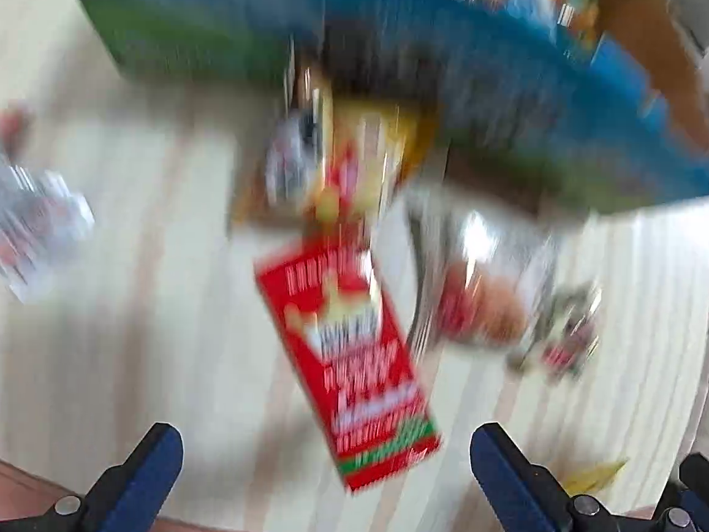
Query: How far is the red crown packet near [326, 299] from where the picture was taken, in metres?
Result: 0.175
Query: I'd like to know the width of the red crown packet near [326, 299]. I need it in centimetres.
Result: 5.3
